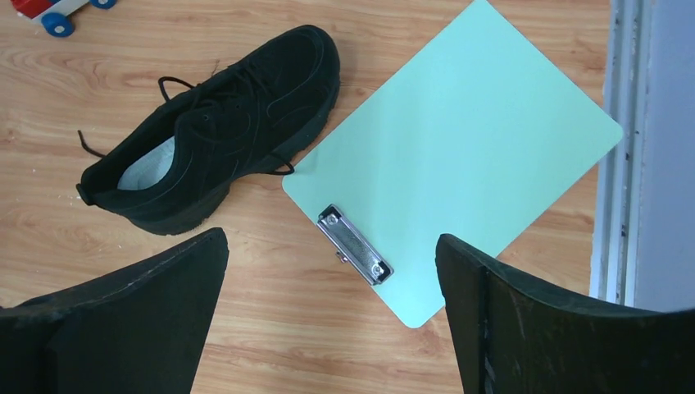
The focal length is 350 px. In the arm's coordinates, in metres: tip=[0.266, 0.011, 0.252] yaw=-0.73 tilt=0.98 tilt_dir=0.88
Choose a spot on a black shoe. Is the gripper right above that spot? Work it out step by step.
Black shoe: at (230, 130)
Going straight down, the gripper lands at: (353, 233)
Offset right in the picture ≈ -0.109 m
Offset up in the picture ≈ 0.095 m
Picture right, in the arm's axes = (cos(yaw), sin(yaw)) = (cos(-0.73), sin(-0.73)) = (0.745, -0.667)
Picture up, in the arm's axes = (-sin(yaw), cos(yaw)) = (0.667, 0.745)
Move = offset right · picture right + offset up · picture up = -0.109 · (0.745, -0.667) + 0.095 · (0.667, 0.745) = (-0.018, 0.143) m
New position = tip + move = (0.266, 0.011) + (-0.018, 0.143) = (0.248, 0.154) m
Distance to move = √((-0.018)² + 0.143²) = 0.144 m
Lined up (within 0.02 m)? 0.144 ≥ 0.02, so no
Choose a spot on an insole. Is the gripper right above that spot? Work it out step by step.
Insole: at (148, 170)
Going straight down, the gripper lands at: (353, 233)
Offset right in the picture ≈ -0.189 m
Offset up in the picture ≈ 0.061 m
Picture right, in the arm's axes = (cos(yaw), sin(yaw)) = (cos(-0.73), sin(-0.73)) = (0.745, -0.667)
Picture up, in the arm's axes = (-sin(yaw), cos(yaw)) = (0.667, 0.745)
Move = offset right · picture right + offset up · picture up = -0.189 · (0.745, -0.667) + 0.061 · (0.667, 0.745) = (-0.100, 0.172) m
New position = tip + move = (0.266, 0.011) + (-0.100, 0.172) = (0.166, 0.183) m
Distance to move = √((-0.100)² + 0.172²) = 0.199 m
Lined up (within 0.02 m)? 0.199 ≥ 0.02, so no
